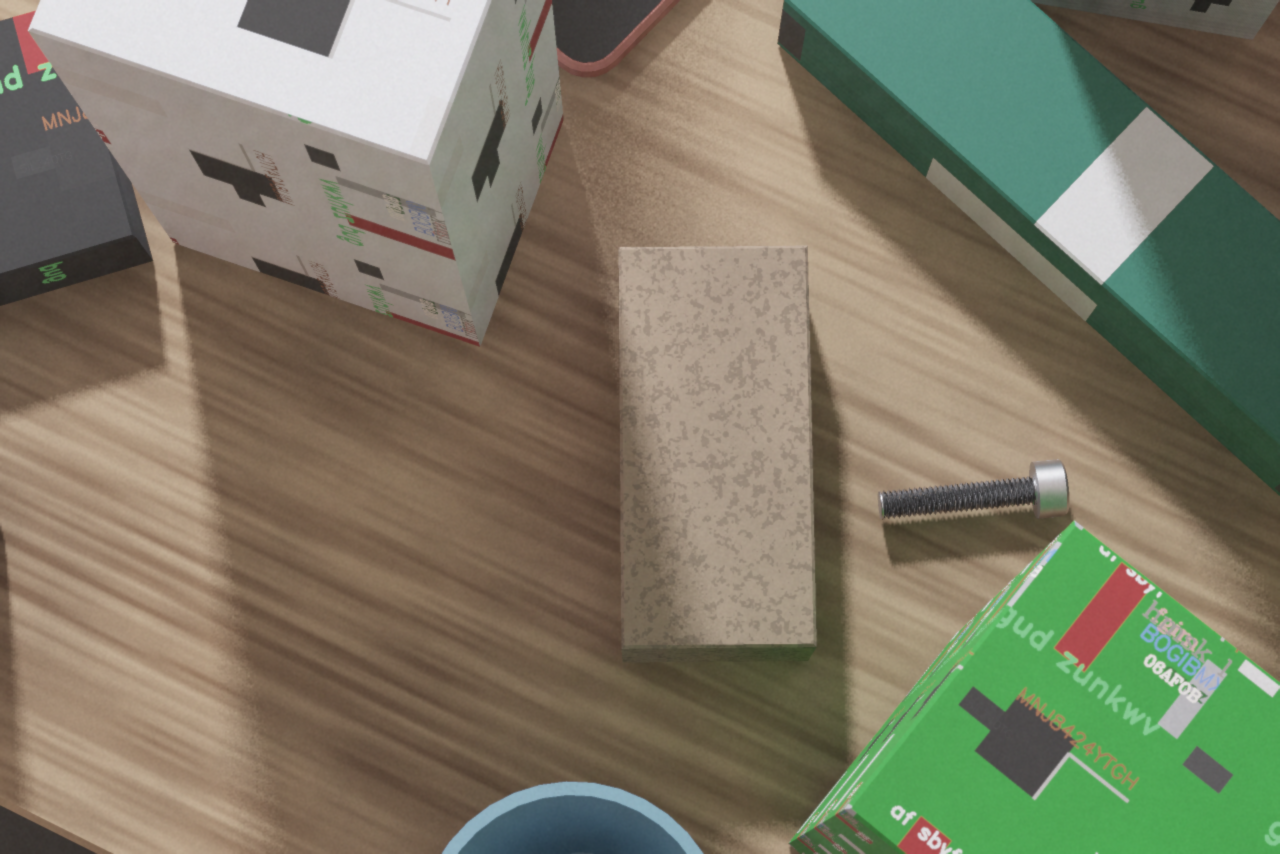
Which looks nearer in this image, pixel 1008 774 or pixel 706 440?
pixel 1008 774

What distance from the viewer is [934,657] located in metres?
0.678

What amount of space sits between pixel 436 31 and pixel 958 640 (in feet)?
0.633

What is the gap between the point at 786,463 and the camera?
0.653 metres

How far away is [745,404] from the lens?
656 mm

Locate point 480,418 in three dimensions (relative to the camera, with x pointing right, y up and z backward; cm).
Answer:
(-4.3, 0.2, -69.1)

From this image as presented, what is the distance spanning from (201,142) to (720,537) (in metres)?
0.167

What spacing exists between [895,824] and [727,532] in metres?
0.180

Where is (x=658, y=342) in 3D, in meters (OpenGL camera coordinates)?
(0.005, 0.022, -0.659)

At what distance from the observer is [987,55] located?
67.3 cm

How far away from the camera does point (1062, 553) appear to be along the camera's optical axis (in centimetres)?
48.7

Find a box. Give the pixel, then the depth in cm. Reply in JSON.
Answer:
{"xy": [328, 135], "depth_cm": 53.4}

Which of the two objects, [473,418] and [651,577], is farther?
[473,418]

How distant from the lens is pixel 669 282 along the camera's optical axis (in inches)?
26.06

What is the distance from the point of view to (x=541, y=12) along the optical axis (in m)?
0.606

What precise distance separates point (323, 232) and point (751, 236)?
132 mm

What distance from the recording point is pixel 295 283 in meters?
0.696

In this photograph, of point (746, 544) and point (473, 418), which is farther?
point (473, 418)
